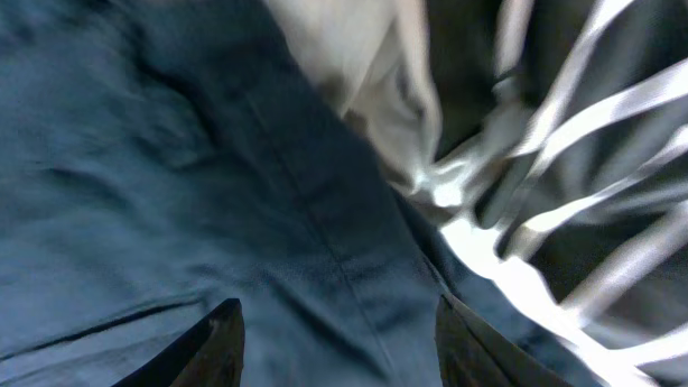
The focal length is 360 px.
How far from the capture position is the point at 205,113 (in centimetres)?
13.2

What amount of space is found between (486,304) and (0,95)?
194 mm

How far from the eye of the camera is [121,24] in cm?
12.3

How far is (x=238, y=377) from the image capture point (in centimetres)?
9.1

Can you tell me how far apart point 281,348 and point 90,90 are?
12.5 cm

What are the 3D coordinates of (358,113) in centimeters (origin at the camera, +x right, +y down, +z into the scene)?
(0.5, -2.9, 13.4)

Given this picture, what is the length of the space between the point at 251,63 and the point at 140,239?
0.082m

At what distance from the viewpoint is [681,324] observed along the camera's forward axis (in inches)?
4.55

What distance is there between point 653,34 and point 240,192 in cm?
13.7

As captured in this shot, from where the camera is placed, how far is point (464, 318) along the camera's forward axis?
0.081 metres

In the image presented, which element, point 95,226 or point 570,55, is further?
point 95,226

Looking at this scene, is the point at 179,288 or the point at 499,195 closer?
the point at 499,195

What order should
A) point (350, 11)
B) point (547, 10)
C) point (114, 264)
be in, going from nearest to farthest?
point (547, 10), point (350, 11), point (114, 264)

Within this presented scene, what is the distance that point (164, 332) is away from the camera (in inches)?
6.06

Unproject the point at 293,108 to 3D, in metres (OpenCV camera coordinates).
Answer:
(-0.019, -0.031, 0.134)

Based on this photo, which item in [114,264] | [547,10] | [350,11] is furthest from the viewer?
[114,264]

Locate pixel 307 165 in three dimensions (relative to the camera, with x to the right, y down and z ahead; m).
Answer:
(-0.014, -0.011, 0.139)

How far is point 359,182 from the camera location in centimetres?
13.8

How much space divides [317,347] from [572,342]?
9.7 centimetres

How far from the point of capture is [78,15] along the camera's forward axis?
0.122 m

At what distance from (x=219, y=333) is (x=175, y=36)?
0.101 metres

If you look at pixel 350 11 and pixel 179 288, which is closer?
pixel 350 11

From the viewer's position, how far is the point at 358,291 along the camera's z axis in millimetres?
148
